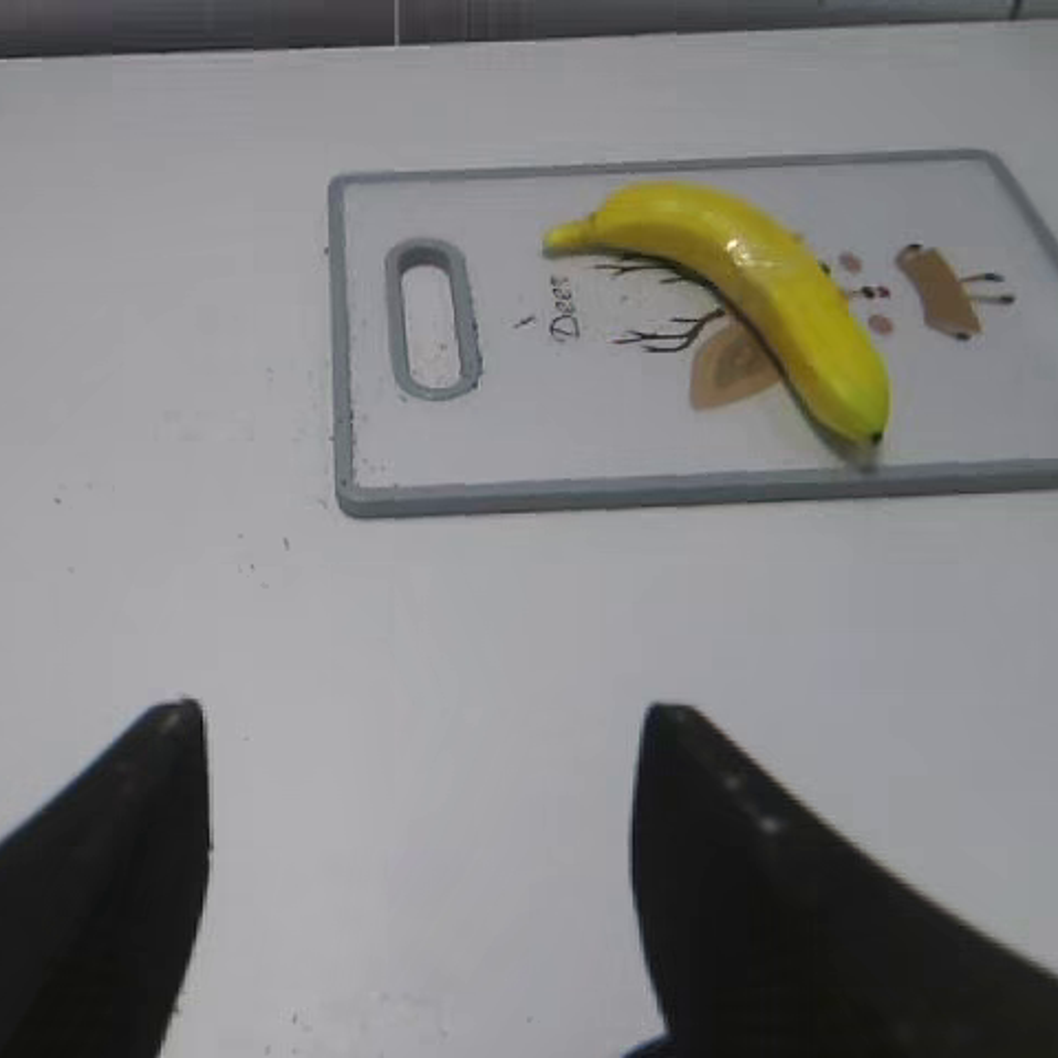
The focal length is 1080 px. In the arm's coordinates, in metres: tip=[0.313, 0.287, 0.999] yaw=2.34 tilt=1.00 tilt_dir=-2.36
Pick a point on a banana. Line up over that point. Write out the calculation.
Banana: pixel (691, 225)
Where the gripper would land: below the picture
Gap right in the picture ≈ 0.128 m
Gap up in the picture ≈ 0.362 m
Picture right, in the arm's axes = (cos(yaw), sin(yaw)) = (cos(2.34), sin(2.34)) = (-0.696, 0.718)
Picture up, in the arm's axes = (-sin(yaw), cos(yaw)) = (-0.718, -0.696)
Move = gap right · picture right + gap up · picture up = 0.128 · (-0.696, 0.718) + 0.362 · (-0.718, -0.696) = (-0.349, -0.160) m
Target = tip + move = (0.313, 0.287) + (-0.349, -0.160) = (-0.036, 0.127) m
Length of the move = √((-0.349)² + (-0.160)²) = 0.384 m
Lined up before moving (within 0.02 m)? 0.384 ≥ 0.02, so no
